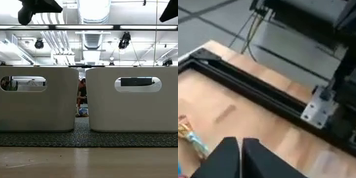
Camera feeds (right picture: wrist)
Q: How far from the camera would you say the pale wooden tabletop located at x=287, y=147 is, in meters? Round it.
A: Looks like 0.63 m.
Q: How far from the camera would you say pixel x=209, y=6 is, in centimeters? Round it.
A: Somewhere near 336 cm.
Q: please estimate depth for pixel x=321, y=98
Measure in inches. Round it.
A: Roughly 31 in.
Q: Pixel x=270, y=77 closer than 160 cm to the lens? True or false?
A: True.
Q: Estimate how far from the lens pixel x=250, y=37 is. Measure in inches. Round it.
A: It's roughly 53 in from the lens.
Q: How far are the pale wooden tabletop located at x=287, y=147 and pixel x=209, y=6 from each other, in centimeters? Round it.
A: Just about 298 cm.
